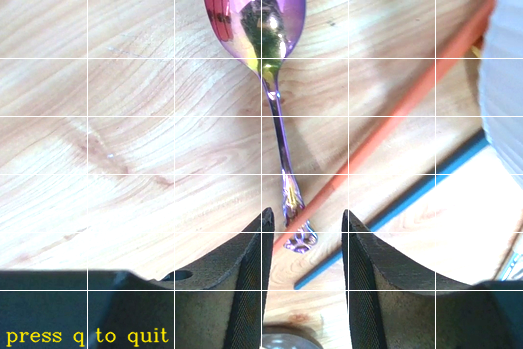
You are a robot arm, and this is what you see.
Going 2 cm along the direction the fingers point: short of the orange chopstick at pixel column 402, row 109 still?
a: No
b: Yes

b

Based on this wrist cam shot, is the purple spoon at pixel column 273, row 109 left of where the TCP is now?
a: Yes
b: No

a

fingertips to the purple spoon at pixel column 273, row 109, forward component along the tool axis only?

2.8 cm.

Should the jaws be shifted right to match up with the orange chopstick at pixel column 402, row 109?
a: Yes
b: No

a

